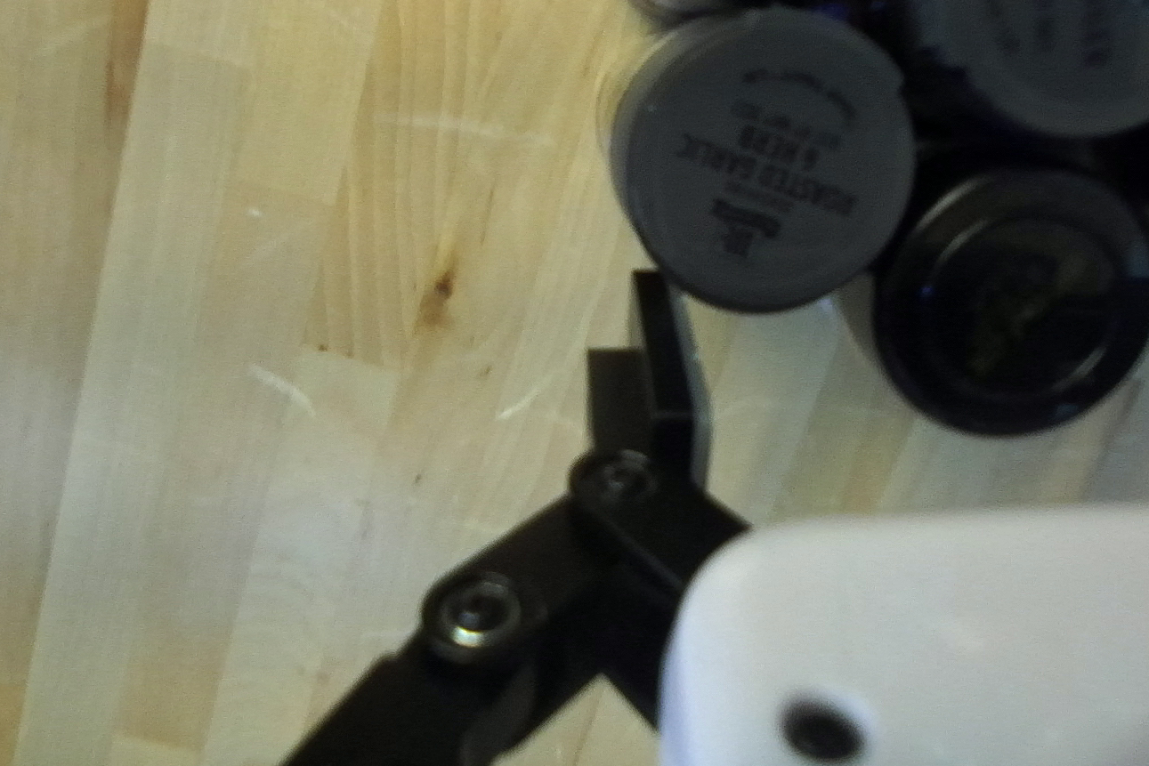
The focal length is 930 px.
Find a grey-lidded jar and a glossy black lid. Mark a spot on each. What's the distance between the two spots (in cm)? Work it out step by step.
Grey-lidded jar: at (764, 158), depth ≈ 13.2 cm
Glossy black lid: at (1018, 300), depth ≈ 14.3 cm
Gap across the image ≈ 4.6 cm
Depth gap = 14.3 - 13.2 = 1.1 cm
Total distance = √(gap across the image² + depth gap²) = √(4.6² + 1.1²) = 4.7 cm
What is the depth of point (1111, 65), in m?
0.13
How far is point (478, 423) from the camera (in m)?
0.26
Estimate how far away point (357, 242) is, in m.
0.25
